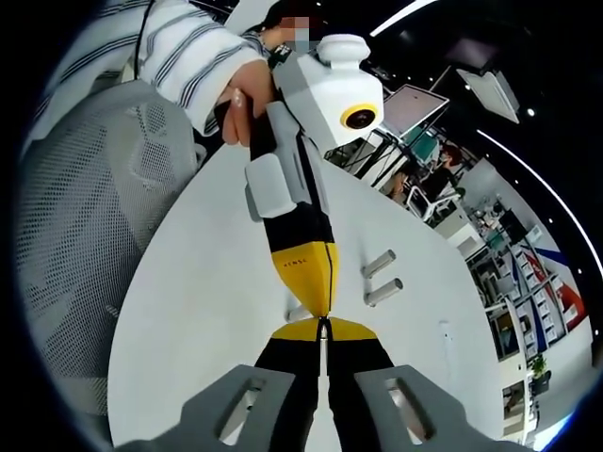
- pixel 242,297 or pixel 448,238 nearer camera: Pixel 242,297
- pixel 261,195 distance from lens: 97 millimetres
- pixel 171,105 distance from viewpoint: 183 millimetres
